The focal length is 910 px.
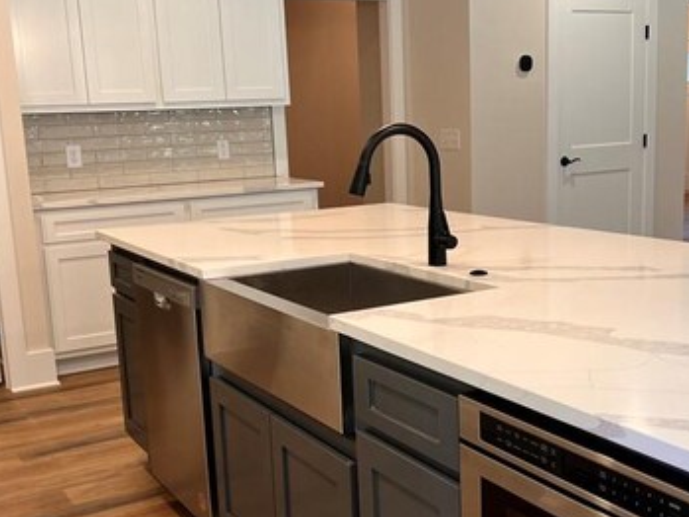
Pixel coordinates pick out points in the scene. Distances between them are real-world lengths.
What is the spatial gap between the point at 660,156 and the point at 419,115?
1808 mm

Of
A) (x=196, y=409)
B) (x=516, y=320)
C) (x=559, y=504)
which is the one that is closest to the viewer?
(x=559, y=504)

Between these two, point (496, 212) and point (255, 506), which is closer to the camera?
point (255, 506)

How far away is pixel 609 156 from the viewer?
6.24 m

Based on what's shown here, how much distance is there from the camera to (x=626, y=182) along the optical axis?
6.33 metres

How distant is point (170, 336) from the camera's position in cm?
294

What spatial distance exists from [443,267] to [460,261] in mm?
93

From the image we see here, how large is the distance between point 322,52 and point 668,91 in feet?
10.8

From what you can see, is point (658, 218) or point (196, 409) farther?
point (658, 218)

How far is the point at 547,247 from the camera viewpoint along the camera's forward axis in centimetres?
266

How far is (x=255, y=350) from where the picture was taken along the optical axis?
2363 mm

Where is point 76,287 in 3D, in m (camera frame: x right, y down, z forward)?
(-1.40, 0.15, 4.86)

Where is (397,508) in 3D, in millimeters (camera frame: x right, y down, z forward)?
(110, 515, 1861)

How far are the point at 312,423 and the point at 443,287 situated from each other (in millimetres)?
502

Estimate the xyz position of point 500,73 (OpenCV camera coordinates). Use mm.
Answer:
(983, -1157, 5756)

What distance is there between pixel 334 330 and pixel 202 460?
1.08 meters

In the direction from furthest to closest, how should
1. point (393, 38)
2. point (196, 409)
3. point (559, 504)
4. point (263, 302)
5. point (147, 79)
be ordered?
point (393, 38)
point (147, 79)
point (196, 409)
point (263, 302)
point (559, 504)

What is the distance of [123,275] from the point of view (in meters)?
3.40

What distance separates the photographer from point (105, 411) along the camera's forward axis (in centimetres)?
437

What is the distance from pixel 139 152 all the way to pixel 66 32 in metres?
0.86

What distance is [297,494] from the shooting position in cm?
229

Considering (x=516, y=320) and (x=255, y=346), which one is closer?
(x=516, y=320)

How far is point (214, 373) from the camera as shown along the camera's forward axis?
2.72m
